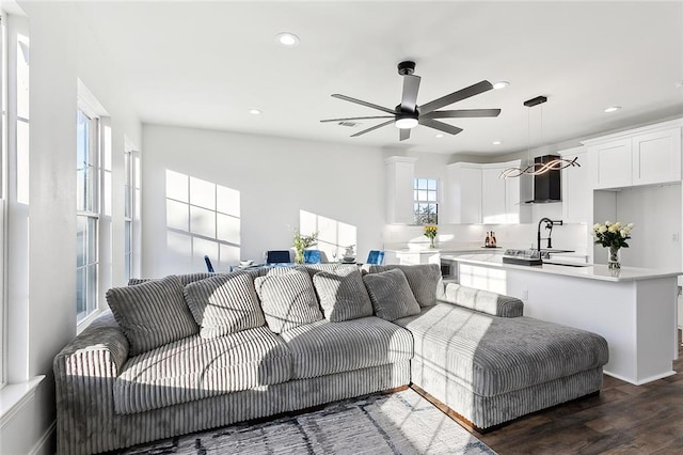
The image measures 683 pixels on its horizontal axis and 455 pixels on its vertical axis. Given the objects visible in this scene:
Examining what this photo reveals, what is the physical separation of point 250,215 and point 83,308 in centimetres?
312

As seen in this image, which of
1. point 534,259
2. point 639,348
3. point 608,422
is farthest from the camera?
point 534,259

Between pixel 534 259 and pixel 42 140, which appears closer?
pixel 42 140

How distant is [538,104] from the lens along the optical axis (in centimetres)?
434

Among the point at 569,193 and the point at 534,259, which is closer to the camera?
the point at 534,259

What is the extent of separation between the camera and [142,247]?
5.32m

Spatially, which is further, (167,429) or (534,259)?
(534,259)

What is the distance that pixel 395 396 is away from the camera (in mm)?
2789

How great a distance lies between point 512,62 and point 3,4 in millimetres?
3647

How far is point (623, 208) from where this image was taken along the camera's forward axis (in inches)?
222

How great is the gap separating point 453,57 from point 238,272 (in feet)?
8.96

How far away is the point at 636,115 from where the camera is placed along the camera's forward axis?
16.0 feet

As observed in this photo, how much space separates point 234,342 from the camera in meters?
2.56

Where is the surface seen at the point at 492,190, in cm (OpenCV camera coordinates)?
(309, -75, 724)

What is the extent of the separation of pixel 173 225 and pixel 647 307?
229 inches

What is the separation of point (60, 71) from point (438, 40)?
272 centimetres

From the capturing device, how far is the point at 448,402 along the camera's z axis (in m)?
2.54

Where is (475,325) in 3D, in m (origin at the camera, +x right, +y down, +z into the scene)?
(1.11, 0.81, 2.93)

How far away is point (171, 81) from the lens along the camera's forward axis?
3781 millimetres

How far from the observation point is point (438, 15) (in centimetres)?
258

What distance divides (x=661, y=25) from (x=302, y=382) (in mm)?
3791

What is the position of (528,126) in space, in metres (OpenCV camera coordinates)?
(2.88, -1.55, 5.43)

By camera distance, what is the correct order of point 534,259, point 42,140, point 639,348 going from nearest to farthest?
point 42,140
point 639,348
point 534,259
